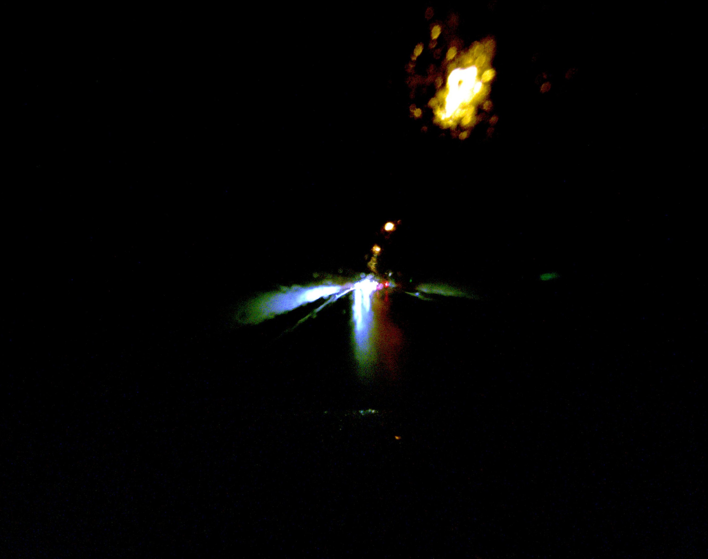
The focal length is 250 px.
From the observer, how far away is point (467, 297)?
15.4m

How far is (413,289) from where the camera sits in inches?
1236

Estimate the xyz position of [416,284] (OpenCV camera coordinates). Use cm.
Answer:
(744, 30, 3008)

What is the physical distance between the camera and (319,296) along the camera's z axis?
70.1 ft

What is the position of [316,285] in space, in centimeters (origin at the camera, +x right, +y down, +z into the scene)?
(-323, 27, 2048)

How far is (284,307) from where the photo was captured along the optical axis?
1147cm

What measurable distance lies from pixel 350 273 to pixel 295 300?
145 feet

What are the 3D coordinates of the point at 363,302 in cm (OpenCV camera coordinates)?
(63, 148, 1859)

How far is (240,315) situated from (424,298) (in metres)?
15.3

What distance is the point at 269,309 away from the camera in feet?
31.7

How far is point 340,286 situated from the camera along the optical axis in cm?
3934

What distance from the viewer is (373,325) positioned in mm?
9135

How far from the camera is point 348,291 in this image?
119 ft

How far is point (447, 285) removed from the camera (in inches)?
756
